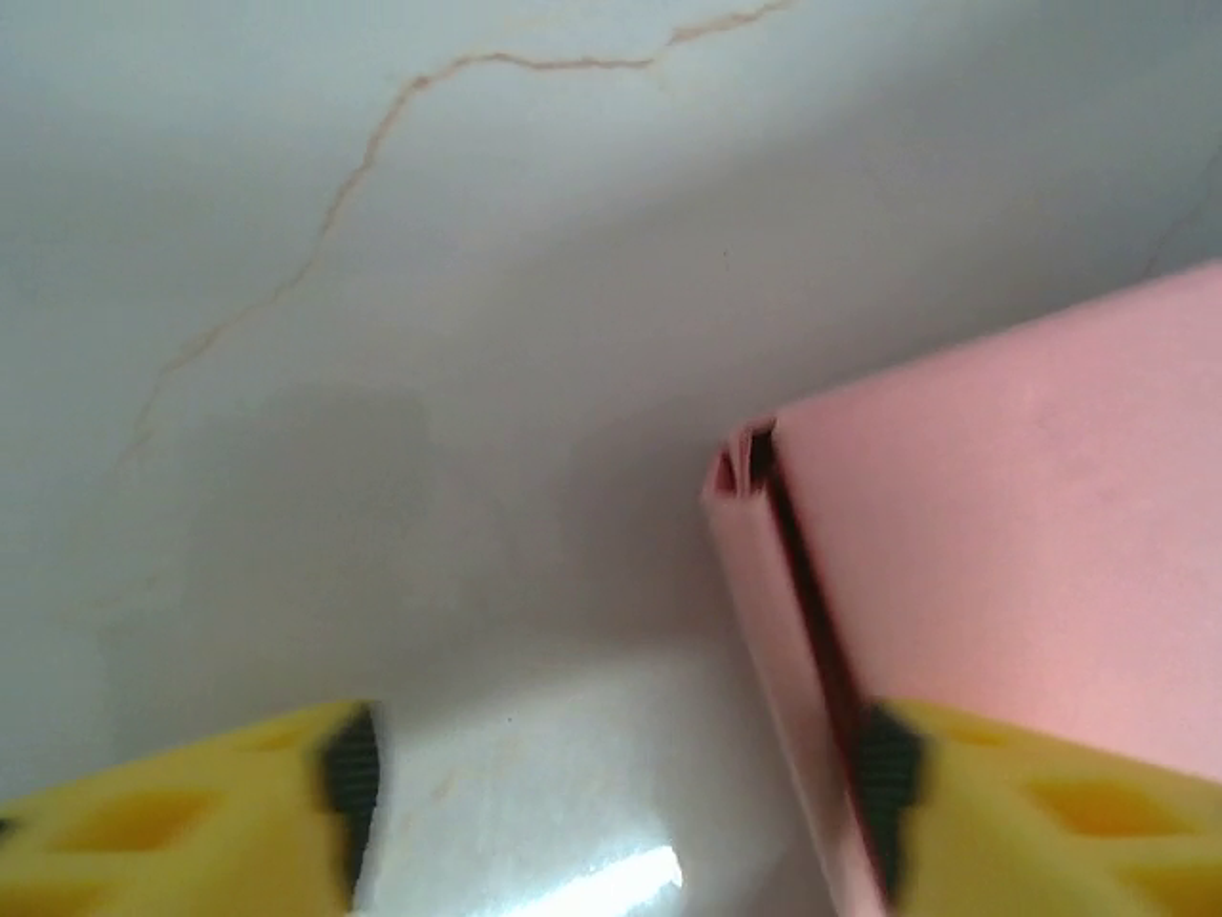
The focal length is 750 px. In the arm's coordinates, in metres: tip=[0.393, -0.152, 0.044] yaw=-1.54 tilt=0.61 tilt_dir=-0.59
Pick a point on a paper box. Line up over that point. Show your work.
Paper box: pixel (995, 514)
Going straight down, the gripper lands at: (562, 687)
Gap right in the image ≈ 0.069 m
Gap up in the image ≈ 0.026 m
Image right, in the arm's axes = (cos(yaw), sin(yaw)) = (cos(-1.54), sin(-1.54)) = (0.031, -1.000)
Image up, in the arm's axes = (-sin(yaw), cos(yaw)) = (1.000, 0.031)
Move = gap right · image right + gap up · image up = 0.069 · (0.031, -1.000) + 0.026 · (1.000, 0.031) = (0.028, -0.068) m
New position = tip + move = (0.393, -0.152) + (0.028, -0.068) = (0.421, -0.220) m
Distance to move = √(0.028² + (-0.068)²) = 0.074 m
Lined up before the move (within 0.02 m)? 0.074 ≥ 0.02, so no
